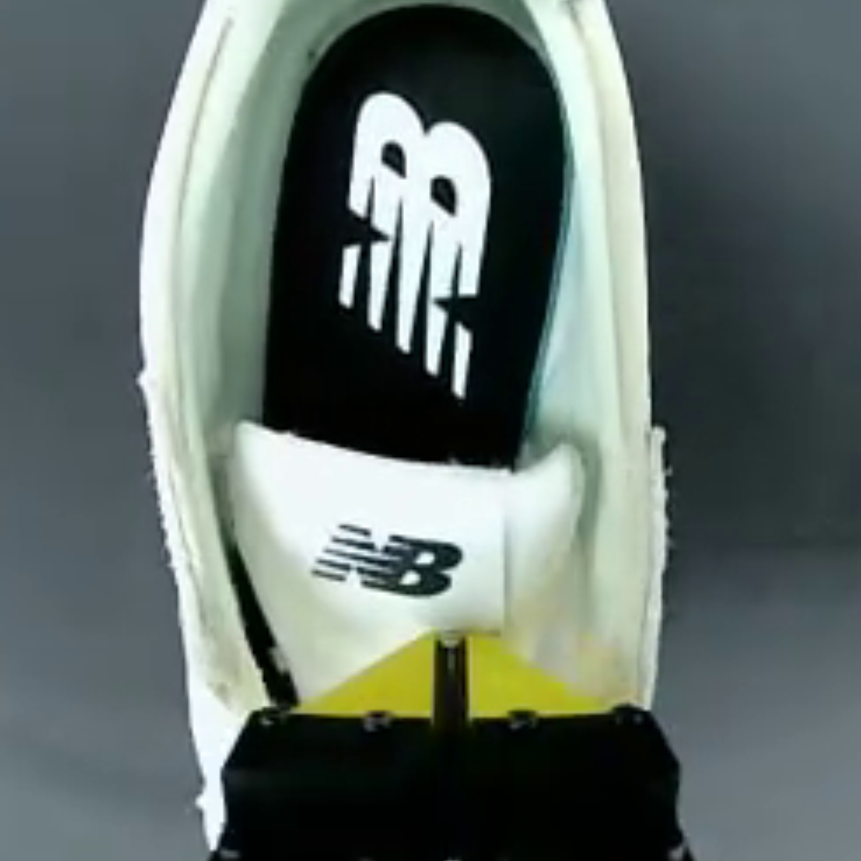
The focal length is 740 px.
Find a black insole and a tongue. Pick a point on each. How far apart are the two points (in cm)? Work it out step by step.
Black insole: at (421, 190), depth ~ 14.1 cm
Tongue: at (369, 554), depth ~ 10.6 cm
Offset across the image ~ 6.3 cm
Depth offset = 14.1 - 10.6 = 3.5 cm
Total distance = sqrt(offset across the image**2 + depth offset**2) = sqrt(6.3**2 + 3.5**2) = 7.2 cm
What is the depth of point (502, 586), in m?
0.10
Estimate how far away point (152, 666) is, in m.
0.21
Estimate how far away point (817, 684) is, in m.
0.21
